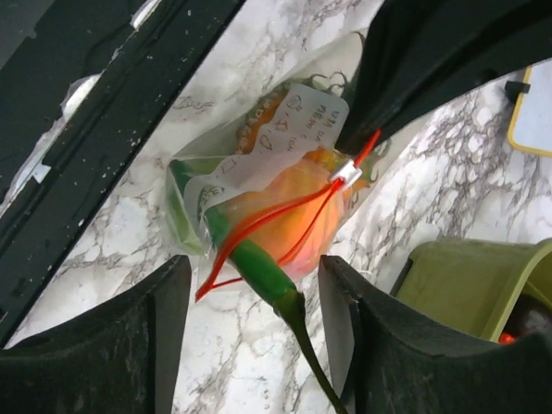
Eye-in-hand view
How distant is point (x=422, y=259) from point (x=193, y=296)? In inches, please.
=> 11.2 inches.
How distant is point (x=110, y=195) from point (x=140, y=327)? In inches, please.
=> 12.4 inches.
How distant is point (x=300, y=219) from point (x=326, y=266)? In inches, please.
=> 2.6 inches.
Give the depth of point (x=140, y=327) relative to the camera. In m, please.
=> 0.089 meters.
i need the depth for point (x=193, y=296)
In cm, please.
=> 41.2 centimeters.
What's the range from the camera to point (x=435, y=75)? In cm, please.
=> 18.4 centimeters.
